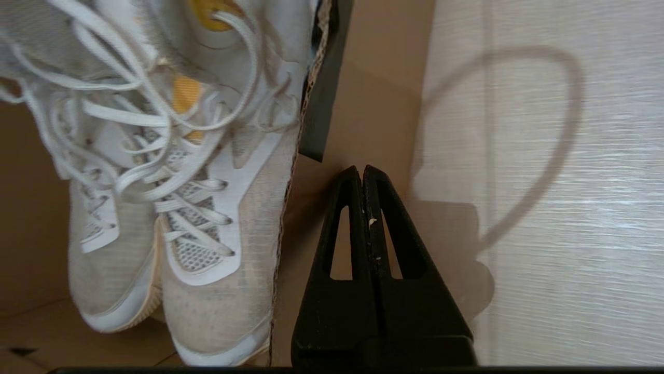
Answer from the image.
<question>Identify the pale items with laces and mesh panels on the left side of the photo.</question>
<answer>They are white and grey lace-up sports shoes.</answer>
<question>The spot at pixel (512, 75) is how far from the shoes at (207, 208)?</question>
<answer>180 mm</answer>
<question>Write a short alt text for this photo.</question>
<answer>A black gripper points at the edge of a cardboard box holding pale lace-up shoes, beside a light surface.</answer>
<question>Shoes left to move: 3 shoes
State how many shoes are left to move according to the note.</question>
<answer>3 shoes</answer>
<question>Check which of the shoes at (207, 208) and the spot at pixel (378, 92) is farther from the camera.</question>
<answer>the spot at pixel (378, 92)</answer>
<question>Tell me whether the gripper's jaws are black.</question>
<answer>Yes, the gripper's jaws are black.</answer>
